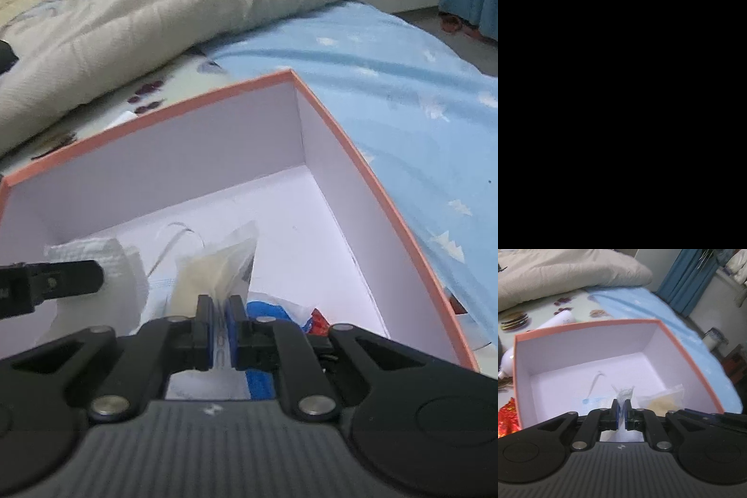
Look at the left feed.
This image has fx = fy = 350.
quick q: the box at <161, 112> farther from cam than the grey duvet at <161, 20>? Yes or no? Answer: No
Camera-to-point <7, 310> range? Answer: 12.1 centimetres
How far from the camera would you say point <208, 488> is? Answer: 4.0 centimetres
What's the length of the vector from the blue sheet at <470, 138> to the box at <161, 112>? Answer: 35.1 centimetres
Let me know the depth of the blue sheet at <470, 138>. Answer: 34.9 centimetres
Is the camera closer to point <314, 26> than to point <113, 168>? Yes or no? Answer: No
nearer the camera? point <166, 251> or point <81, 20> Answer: Point <166, 251>
